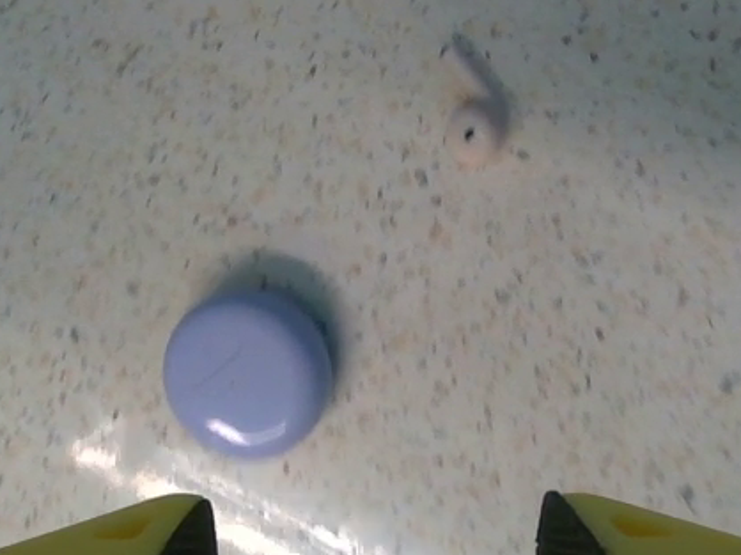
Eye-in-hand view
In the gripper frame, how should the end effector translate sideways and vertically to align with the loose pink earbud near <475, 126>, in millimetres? 27 millimetres right / 26 millimetres up
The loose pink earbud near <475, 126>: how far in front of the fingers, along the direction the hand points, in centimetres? ~11.0 centimetres
